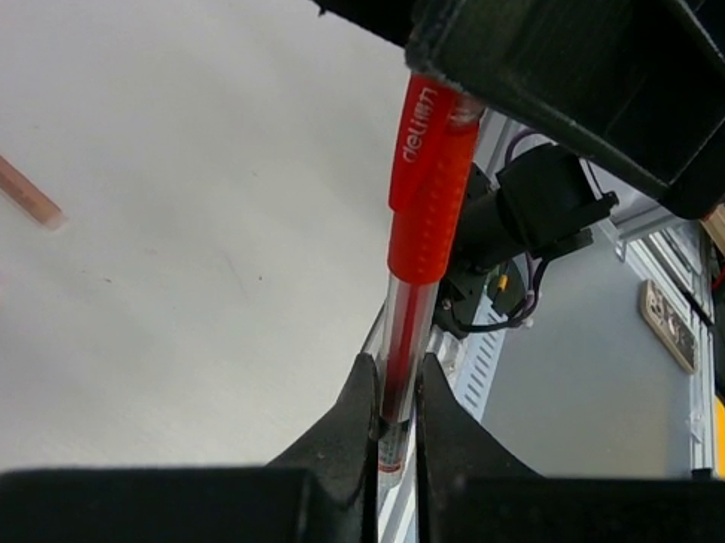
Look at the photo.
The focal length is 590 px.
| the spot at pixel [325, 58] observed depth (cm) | 52.3 |
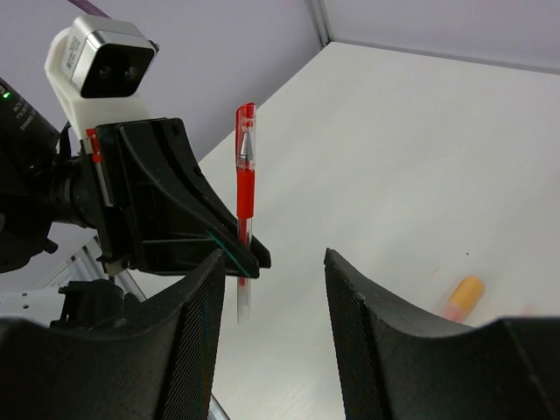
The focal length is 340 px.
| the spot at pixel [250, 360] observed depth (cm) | 44.4 |
